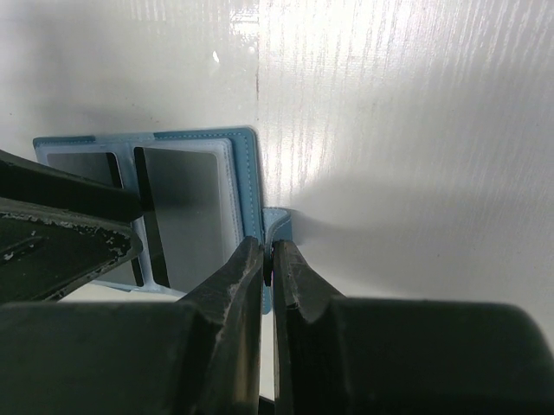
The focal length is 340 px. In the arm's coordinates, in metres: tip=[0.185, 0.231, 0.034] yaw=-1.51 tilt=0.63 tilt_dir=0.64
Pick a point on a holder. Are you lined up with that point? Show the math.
Holder: at (247, 173)
Where the gripper would land if lowered straight down: (285, 229)
Gap right in the picture ≈ -0.022 m
Gap up in the picture ≈ 0.025 m
Picture right, in the arm's axes = (cos(yaw), sin(yaw)) = (cos(-1.51), sin(-1.51)) = (0.061, -0.998)
Picture up, in the arm's axes = (-sin(yaw), cos(yaw)) = (0.998, 0.061)
Move = gap right * picture right + gap up * picture up = -0.022 * (0.061, -0.998) + 0.025 * (0.998, 0.061) = (0.024, 0.023) m
Goal = tip + move = (0.185, 0.231) + (0.024, 0.023) = (0.209, 0.254) m
Length of the move = sqrt(0.024^2 + 0.023^2) = 0.033 m
Lined up (within 0.02 m)? 0.033 >= 0.02, so no
